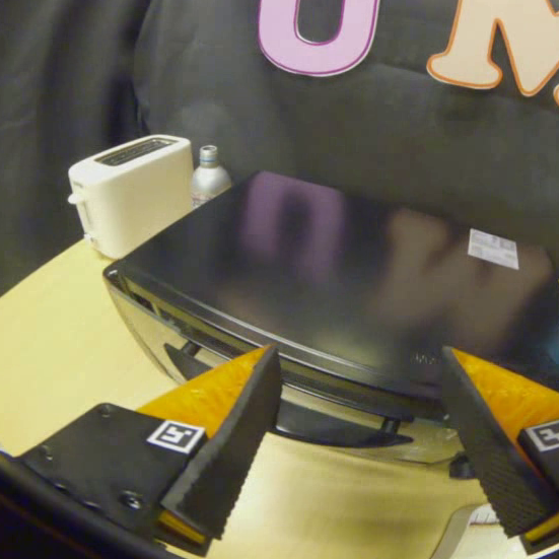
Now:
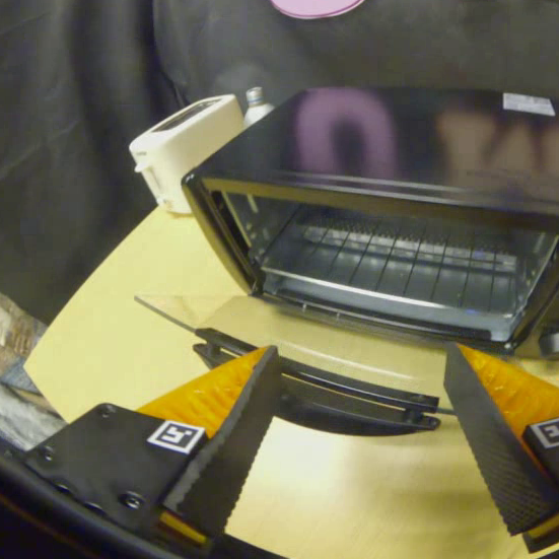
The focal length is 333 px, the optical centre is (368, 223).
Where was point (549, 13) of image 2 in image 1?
[540, 122]
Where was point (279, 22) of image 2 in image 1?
[260, 67]
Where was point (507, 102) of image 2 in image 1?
[473, 245]
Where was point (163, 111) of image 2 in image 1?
[118, 128]
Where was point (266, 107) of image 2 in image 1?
[218, 172]
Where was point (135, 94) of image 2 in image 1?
[95, 103]
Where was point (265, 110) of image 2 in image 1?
[216, 176]
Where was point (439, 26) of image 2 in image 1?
[421, 115]
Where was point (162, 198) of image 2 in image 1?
[91, 235]
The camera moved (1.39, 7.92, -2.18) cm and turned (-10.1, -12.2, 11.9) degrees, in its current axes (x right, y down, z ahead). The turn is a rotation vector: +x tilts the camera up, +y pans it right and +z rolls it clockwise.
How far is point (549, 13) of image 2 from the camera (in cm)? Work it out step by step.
Match in image 1: (540, 122)
Lens distortion: too large to triangulate
Depth ≈ 40.1 cm
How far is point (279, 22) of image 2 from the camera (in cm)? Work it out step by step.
Match in image 1: (260, 67)
Lens distortion: too large to triangulate
Depth ≈ 58.4 cm
